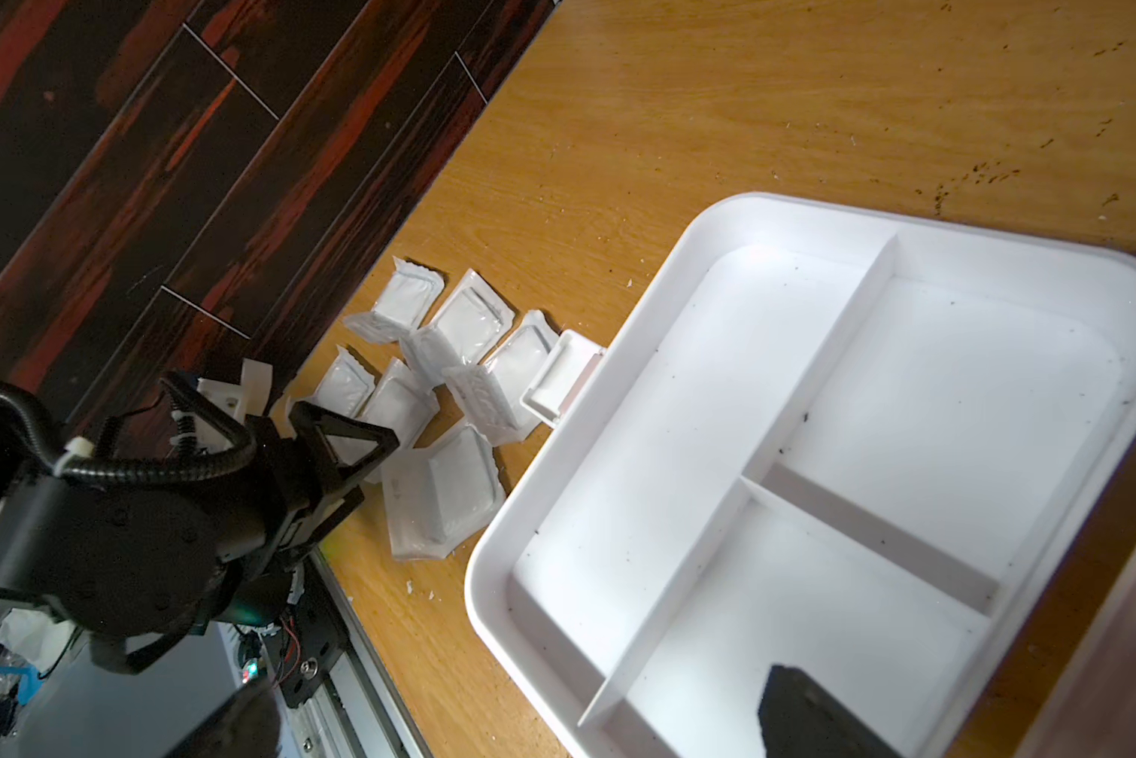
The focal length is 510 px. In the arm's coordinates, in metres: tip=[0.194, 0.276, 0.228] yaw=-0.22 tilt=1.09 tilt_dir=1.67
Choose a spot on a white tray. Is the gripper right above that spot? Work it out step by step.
White tray: at (812, 482)
Spot straight below the gripper: (684, 718)
Offset right in the image ≈ 0.060 m
Offset up in the image ≈ 0.070 m
Image right, in the arm's axes = (cos(yaw), sin(yaw)) = (cos(-0.22), sin(-0.22)) = (0.976, -0.218)
Image up, in the arm's axes = (-sin(yaw), cos(yaw)) = (0.218, 0.976)
Move = offset right × image right + offset up × image up = 0.060 × (0.976, -0.218) + 0.070 × (0.218, 0.976) = (0.074, 0.055) m
Goal = tip + move = (0.194, 0.276) + (0.074, 0.055) = (0.268, 0.331) m
Length of the move = √(0.074² + 0.055²) = 0.092 m
Lined up (within 0.02 m)? 0.092 ≥ 0.02, so no
